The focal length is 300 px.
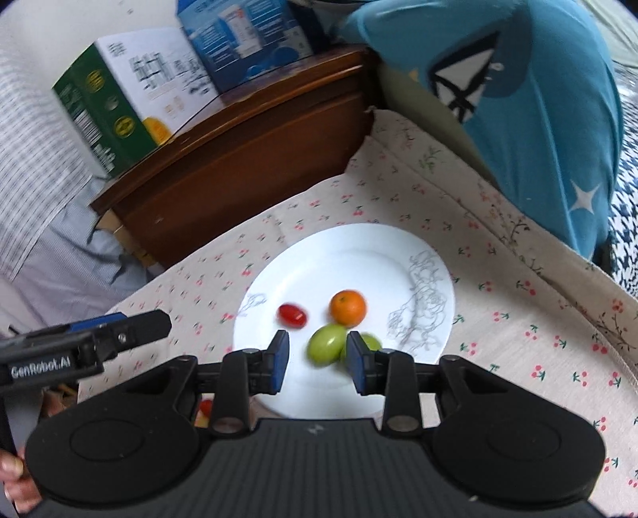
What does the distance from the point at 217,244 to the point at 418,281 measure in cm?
30.0

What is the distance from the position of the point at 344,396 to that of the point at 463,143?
22.2 centimetres

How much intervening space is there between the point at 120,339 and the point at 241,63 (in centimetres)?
57.5

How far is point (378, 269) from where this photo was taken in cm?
27.9

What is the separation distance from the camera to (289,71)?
0.354 metres

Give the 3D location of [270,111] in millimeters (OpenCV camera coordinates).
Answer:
(-59, -207, 353)

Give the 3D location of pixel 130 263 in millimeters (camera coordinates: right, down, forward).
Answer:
(-467, -12, 649)

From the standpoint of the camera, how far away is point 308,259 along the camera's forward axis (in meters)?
0.320

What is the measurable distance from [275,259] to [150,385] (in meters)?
0.262

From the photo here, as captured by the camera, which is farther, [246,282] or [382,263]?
[246,282]

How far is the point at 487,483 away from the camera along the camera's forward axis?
1.37 inches

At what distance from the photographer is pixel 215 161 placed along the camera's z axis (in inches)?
15.35

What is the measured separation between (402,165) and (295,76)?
0.567ft

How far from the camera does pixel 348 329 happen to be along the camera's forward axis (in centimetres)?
24.5

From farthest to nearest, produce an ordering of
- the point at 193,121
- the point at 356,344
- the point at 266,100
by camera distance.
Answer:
1. the point at 193,121
2. the point at 266,100
3. the point at 356,344

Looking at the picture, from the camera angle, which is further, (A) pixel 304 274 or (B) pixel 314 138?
(B) pixel 314 138

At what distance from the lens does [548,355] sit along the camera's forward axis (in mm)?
161

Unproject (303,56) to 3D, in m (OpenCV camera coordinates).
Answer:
(-0.022, -0.393, 0.450)

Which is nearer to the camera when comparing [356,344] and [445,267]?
[356,344]

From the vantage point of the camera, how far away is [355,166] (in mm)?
395

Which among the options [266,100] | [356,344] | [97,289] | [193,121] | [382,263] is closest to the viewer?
[356,344]

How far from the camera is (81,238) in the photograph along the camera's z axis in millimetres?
521

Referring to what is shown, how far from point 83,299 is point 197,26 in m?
0.675
